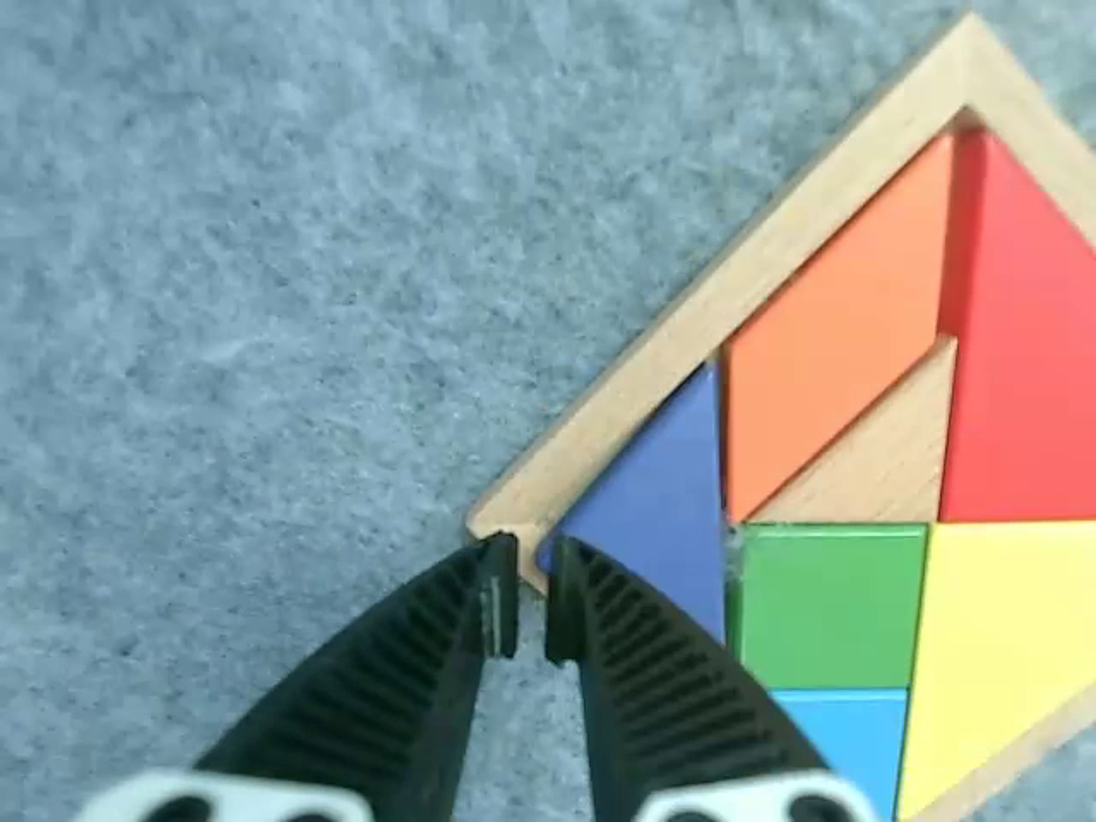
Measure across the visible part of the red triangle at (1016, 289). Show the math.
Physical size ≈ 6.2 cm
Endpoints: (1016, 163), (1016, 519)
Apparent size = 519 - 163 = 356 px
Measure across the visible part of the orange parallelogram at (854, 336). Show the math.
Physical size ≈ 2.6 cm
Endpoints: (795, 275), (897, 379)
Apparent size = sqrt((897 - 795)^2 + (379 - 275)^2) = 146 px
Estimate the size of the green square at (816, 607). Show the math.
Physical size ≈ 3.5 cm
Endpoints: (728, 607), (917, 607)
Apparent size = 917 - 728 = 189 px
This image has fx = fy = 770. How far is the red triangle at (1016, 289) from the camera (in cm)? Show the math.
Depth = focal length * physical size / apparent size = 770 * 6.2 / 356 = 13.4 cm
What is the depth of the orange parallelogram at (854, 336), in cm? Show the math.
Depth = focal length * physical size / apparent size = 770 * 2.6 / 146 = 13.7 cm
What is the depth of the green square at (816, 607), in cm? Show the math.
Depth = focal length * physical size / apparent size = 770 * 3.5 / 189 = 14.3 cm
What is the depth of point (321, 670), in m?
0.091
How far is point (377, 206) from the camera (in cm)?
13.7
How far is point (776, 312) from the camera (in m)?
0.133
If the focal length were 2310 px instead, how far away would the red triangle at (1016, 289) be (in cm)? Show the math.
Depth = focal length * physical size / apparent size = 2310 * 6.2 / 356 = 40.2 cm
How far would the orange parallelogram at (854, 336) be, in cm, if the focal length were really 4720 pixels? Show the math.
Depth = focal length * physical size / apparent size = 4720 * 2.6 / 146 = 84.1 cm
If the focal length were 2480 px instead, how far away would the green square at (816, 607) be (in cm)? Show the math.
Depth = focal length * physical size / apparent size = 2480 * 3.5 / 189 = 45.9 cm
